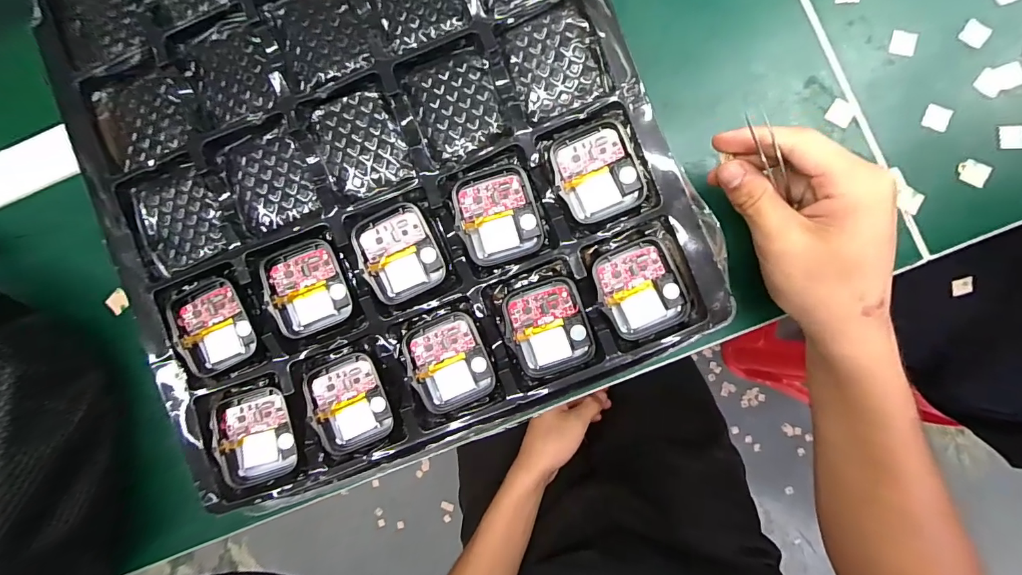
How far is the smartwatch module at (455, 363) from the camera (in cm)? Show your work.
Edges: (429, 324), (463, 405)
True size ~ 4.3 cm
Size in pixels = sqrt((463 - 429)**2 + (405 - 324)**2) = 88 px
Focal length ~ 430 px
Distance from the camera = focal length * true size / size in pixels = 430 * 4.3 / 88 = 21.0 cm
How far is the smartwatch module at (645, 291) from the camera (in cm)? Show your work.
Edges: (622, 249), (655, 333)
True size ~ 4.2 cm
Size in pixels = sqrt((655 - 622)**2 + (333 - 249)**2) = 90 px
Distance from the camera = focal length * true size / size in pixels = 430 * 4.2 / 90 = 20.1 cm
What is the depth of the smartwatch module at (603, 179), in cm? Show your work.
Edges: (581, 136), (613, 216)
True size ~ 4.0 cm
Size in pixels = sqrt((613 - 581)**2 + (216 - 136)**2) = 86 px
Distance from the camera = focal length * true size / size in pixels = 430 * 4.0 / 86 = 20.0 cm
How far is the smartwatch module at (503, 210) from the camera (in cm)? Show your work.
Edges: (485, 177), (511, 259)
True size ~ 4.0 cm
Size in pixels = sqrt((511 - 485)**2 + (259 - 177)**2) = 86 px
Distance from the camera = focal length * true size / size in pixels = 430 * 4.0 / 86 = 20.0 cm
